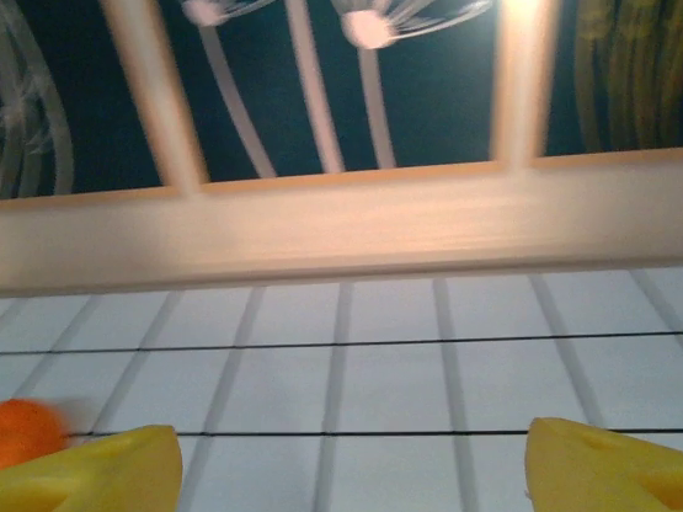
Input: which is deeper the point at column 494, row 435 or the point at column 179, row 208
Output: point at column 179, row 208
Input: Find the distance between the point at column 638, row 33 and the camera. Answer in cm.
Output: 42.5
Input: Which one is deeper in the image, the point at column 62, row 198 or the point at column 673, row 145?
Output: point at column 62, row 198
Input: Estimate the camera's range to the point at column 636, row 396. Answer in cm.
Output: 36.8
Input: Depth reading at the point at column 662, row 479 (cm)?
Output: 6.9
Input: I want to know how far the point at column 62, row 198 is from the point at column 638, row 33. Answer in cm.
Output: 60.7
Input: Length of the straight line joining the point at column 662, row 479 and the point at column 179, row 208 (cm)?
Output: 53.8
